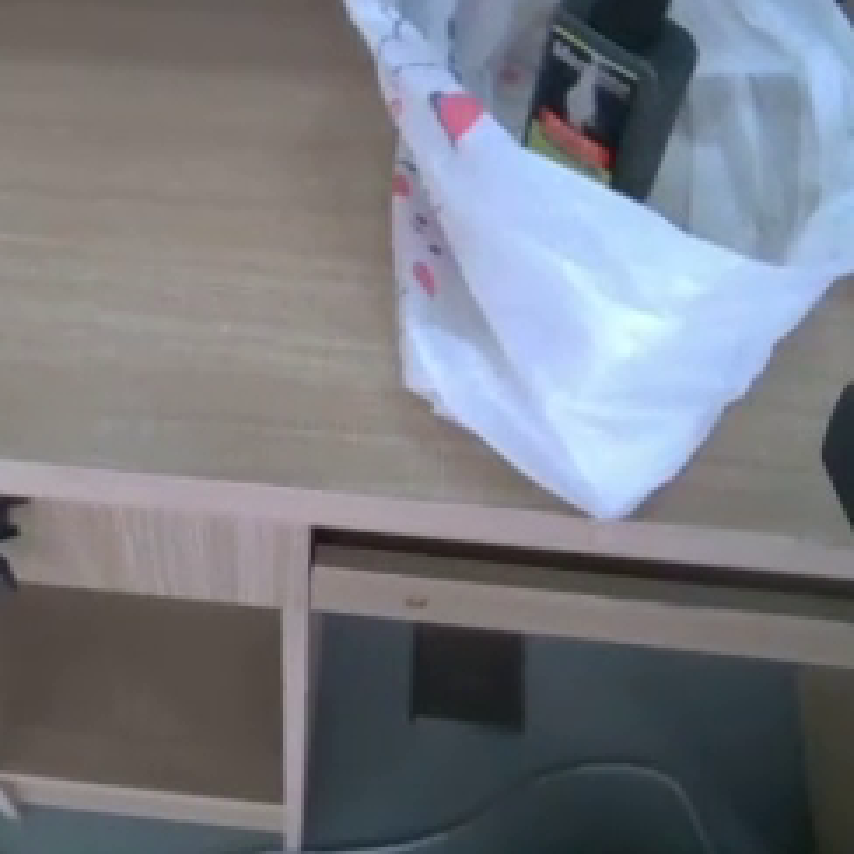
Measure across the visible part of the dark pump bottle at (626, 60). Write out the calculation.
Real size ≈ 6.4 cm
Endpoints: (548, 38), (686, 78)
Size in pixels = sqrt((686 - 548)^2 + (78 - 38)^2) = 144 px
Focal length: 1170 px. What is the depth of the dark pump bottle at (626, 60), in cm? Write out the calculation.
Depth = focal length * real size / size in pixels = 1170 * 6.4 / 144 = 52.0 cm
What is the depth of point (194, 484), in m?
0.499
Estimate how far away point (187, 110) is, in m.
0.629
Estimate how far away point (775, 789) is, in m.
1.147
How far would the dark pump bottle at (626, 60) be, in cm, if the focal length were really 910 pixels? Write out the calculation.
Depth = focal length * real size / size in pixels = 910 * 6.4 / 144 = 40.4 cm
